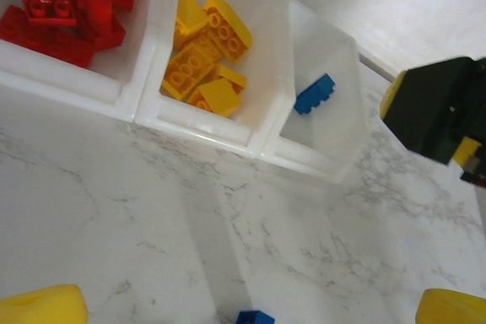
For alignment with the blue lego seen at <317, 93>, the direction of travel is right.
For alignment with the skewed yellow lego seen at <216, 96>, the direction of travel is left.
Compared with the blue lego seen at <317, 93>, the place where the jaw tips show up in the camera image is lower.
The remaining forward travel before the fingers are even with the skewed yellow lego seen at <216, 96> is 26.0 cm.
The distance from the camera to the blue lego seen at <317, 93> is 40.2 cm.
